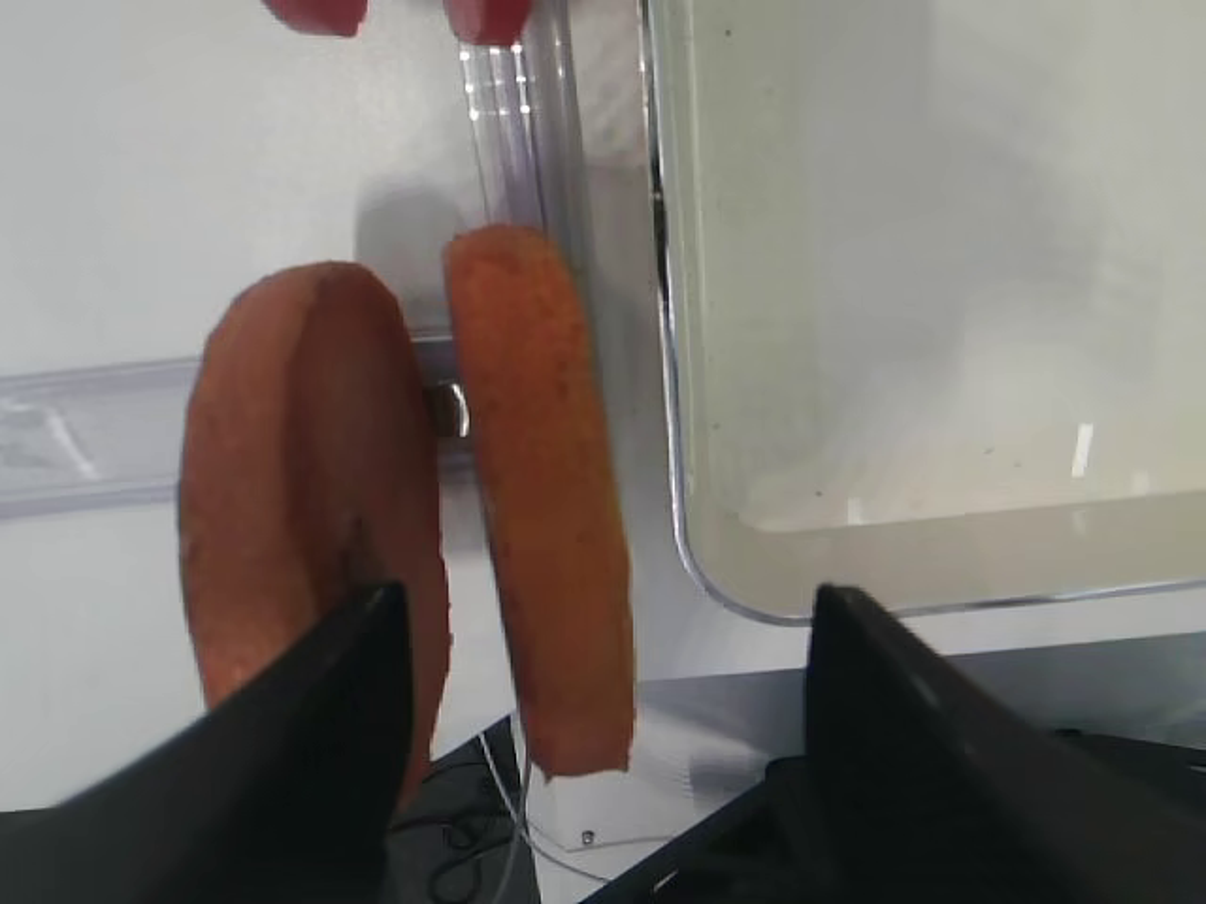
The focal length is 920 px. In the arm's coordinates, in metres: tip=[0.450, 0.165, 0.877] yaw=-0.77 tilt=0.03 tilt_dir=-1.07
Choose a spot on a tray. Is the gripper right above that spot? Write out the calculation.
Tray: pixel (684, 469)
Going straight down, the gripper lands at: (612, 618)
Gap right in the picture ≈ 0.021 m
Gap up in the picture ≈ -0.019 m (measured in the arm's xy plane; from this camera angle, the point appears above the landing spot)
Picture right, in the arm's axes = (cos(yaw), sin(yaw)) = (cos(-0.77), sin(-0.77)) = (0.718, -0.696)
Picture up, in the arm's axes = (-sin(yaw), cos(yaw)) = (0.696, 0.718)
Move = gap right × picture right + gap up × picture up = 0.021 × (0.718, -0.696) + (-0.019) × (0.696, 0.718) = (0.002, -0.028) m
New position = tip + move = (0.450, 0.165) + (0.002, -0.028) = (0.452, 0.137) m
Length of the move = √(0.002² + (-0.028)²) = 0.028 m
Lined up (within 0.02 m)? 0.028 ≥ 0.02, so no
